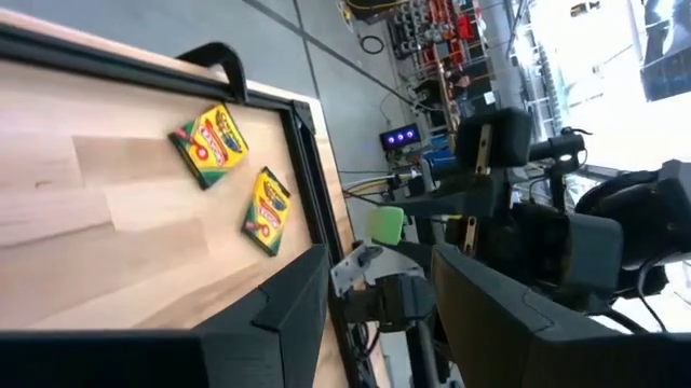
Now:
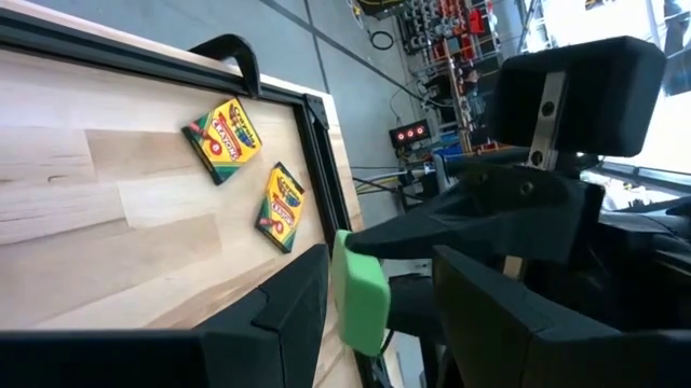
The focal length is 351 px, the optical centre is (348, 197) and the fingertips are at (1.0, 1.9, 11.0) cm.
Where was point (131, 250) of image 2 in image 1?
[117, 253]
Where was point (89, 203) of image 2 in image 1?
[75, 208]
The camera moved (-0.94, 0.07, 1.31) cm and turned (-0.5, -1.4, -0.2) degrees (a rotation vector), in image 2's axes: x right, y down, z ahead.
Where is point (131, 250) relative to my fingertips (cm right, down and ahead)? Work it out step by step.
Match in image 1: (117, 253)
Lens distortion: small
With the camera's turn undone = (117, 253) rotated by (0.5, 1.4, 0.2) degrees = (129, 248)
Shift in x = 129 - 131 = -2 px, too small to triangulate
Depth: about 28.6 cm
Right of the camera: about -17.9 cm
Down from the camera: about 4.4 cm
From the fingertips = (right, down, depth) - fingertips = (-17.9, 4.4, 28.6) - (1.0, 1.9, 11.0) = (-18.9, 2.5, 17.6) cm
Would closing now pinch that exact spot? no
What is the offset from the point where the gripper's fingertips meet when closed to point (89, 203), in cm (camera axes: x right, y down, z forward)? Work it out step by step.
Match in image 1: (75, 208)
Lens distortion: small
With the camera's turn undone = (75, 208) rotated by (0.5, 1.4, 0.2) degrees = (89, 204)
Shift in y = 204 - 203 = 1 px, too small to triangulate
Depth: about 26.4 cm
Right of the camera: about -19.8 cm
Down from the camera: about 0.5 cm
From the fingertips = (right, down, depth) - fingertips = (-19.8, 0.5, 26.4) - (1.0, 1.9, 11.0) = (-20.8, -1.4, 15.4) cm
Would closing now pinch that exact spot? no
